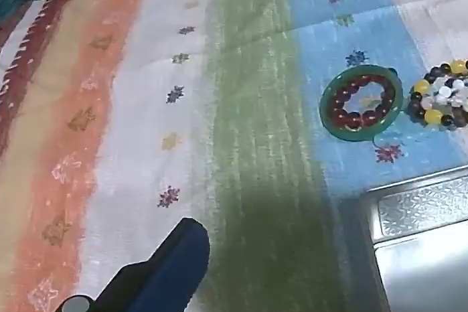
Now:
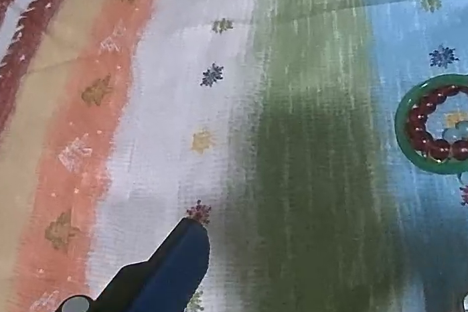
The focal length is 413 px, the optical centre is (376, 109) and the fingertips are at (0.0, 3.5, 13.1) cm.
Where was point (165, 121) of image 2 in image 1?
[140, 132]
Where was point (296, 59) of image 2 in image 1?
[240, 75]
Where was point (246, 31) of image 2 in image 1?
[200, 59]
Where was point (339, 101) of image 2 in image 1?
[275, 100]
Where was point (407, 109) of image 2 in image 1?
[328, 97]
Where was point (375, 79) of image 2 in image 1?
[303, 80]
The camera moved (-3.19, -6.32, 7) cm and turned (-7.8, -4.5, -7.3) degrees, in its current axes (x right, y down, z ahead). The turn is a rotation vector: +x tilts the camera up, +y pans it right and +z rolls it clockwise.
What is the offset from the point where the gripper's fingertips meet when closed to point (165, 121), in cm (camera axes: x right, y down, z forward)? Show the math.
Same point in image 1: (140, 132)
Lens distortion: large, but it has little effect on this depth
With the camera's turn undone = (140, 132) rotated by (7.8, 4.5, 7.3) degrees = (182, 49)
Parallax in y = 49 - 121 = -72 px
Pixels from centre = 49 - 109 = -60 px
Depth = (focal length · move down - pixels from centre · move ahead) / parallax = (413 · (-6.32) - (-60) · 7) / (-72) = (-2610.16 - (-420)) / (-72) = -2190.16 / (-72) = 30.4 cm
Right of the camera ≈ -17.2 cm
Down from the camera ≈ 1.0 cm
Offset = (right, down, depth) - fingertips = (-17.2, 1.0, 30.4) - (0.0, 3.5, 13.1) = (-17.2, -2.5, 17.3) cm
Between the fingers? no
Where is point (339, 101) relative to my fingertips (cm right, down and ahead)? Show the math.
Same point in image 1: (275, 100)
Lens distortion: small
With the camera's turn undone = (275, 100) rotated by (7.8, 4.5, 7.3) degrees = (313, 33)
Parallax in y = 33 - 101 = -68 px
Pixels from centre = 33 - 109 = -76 px
Depth = (focal length · move down - pixels from centre · move ahead) / parallax = (413 · (-6.32) - (-76) · 7) / (-68) = (-2610.16 - (-532)) / (-68) = -2078.16 / (-68) = 30.6 cm
Right of the camera = (x - centre x) · depth / focal length = (339 - 376) · 30.6 / 413 = -2.7 cm
Down from the camera = (y - centre y) · depth / focal length = (101 - 109) · 30.6 / 413 = -0.6 cm
Offset = (right, down, depth) - fingertips = (-2.7, -0.6, 30.6) - (0.0, 3.5, 13.1) = (-2.7, -4.1, 17.5) cm
Between the fingers? no
